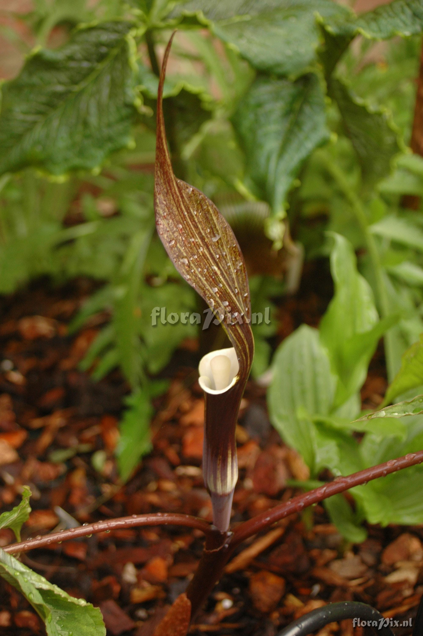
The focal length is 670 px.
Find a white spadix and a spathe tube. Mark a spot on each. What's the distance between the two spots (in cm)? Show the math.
White spadix: at (218, 371), depth ≈ 23.1 cm
Spathe tube: at (223, 293), depth ≈ 21.6 cm
Difference across the image ≈ 2.6 cm
Depth difference = 23.1 − 21.6 = 1.5 cm
Total distance = √(difference across the image² + depth difference²) = √(2.6² + 1.5²) = 3.0 cm
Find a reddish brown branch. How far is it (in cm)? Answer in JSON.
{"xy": [112, 526], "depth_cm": 22.8}
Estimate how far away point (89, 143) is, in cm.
32.4
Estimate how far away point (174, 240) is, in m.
0.213
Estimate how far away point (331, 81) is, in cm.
34.4
